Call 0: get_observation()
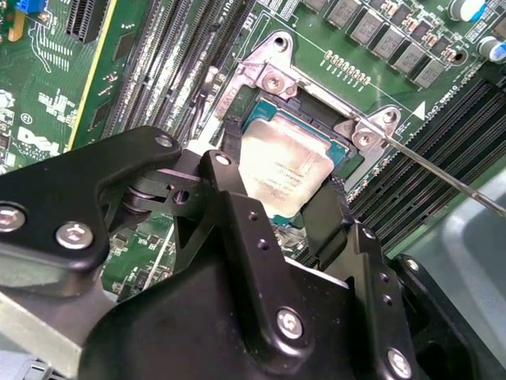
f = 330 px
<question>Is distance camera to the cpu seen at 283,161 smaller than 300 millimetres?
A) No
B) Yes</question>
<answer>B)</answer>
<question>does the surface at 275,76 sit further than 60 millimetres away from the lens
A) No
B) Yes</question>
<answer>B)</answer>
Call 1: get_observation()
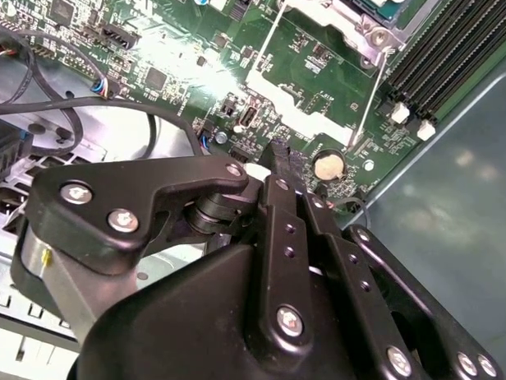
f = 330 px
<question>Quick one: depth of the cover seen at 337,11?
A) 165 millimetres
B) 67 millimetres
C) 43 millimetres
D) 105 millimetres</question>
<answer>A)</answer>
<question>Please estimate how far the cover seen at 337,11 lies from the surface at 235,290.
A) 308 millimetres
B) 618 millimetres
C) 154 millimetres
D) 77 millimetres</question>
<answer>C)</answer>
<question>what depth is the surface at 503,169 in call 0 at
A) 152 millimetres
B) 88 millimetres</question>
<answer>A)</answer>
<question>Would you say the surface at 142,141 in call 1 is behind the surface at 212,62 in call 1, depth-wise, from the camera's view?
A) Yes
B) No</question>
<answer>A)</answer>
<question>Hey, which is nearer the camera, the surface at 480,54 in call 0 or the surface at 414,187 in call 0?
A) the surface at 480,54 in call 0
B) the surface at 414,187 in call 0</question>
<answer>A)</answer>
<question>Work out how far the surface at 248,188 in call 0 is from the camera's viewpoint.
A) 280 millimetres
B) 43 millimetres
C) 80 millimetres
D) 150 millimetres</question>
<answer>D)</answer>
